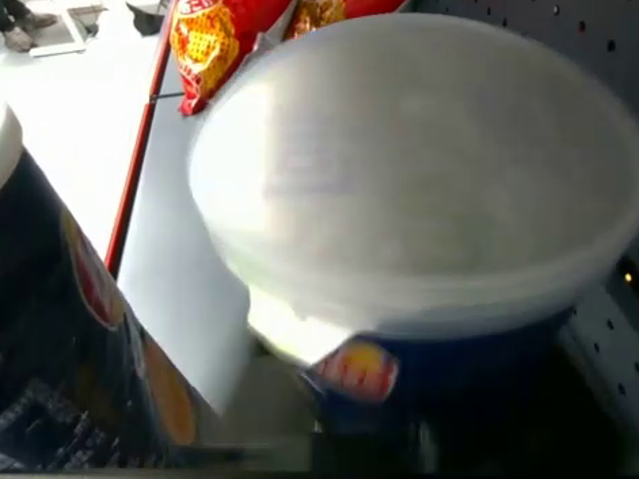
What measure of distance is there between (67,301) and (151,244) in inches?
8.63

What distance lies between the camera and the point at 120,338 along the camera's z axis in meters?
0.129

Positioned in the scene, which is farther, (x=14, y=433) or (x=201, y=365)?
(x=201, y=365)

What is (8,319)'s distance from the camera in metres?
0.087

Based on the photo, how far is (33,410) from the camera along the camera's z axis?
97 millimetres

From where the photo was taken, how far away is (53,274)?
98 millimetres

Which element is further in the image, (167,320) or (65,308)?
(167,320)

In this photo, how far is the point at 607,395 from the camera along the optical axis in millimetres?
228

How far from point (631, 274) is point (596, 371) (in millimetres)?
57

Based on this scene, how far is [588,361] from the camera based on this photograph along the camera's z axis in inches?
9.49

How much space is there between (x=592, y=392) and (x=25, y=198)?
10.41 inches

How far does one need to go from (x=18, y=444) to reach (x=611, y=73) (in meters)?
0.279

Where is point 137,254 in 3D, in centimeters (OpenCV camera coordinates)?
(-12.1, 1.0, 30.9)

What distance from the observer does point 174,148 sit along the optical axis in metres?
0.388

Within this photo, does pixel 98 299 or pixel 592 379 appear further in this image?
pixel 592 379

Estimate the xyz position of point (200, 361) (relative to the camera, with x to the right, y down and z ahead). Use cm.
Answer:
(-6.5, 6.7, 25.2)

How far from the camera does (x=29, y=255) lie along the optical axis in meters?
0.091

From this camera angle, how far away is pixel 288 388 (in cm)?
23.5

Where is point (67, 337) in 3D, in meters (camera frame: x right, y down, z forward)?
(-0.056, 0.022, 0.103)
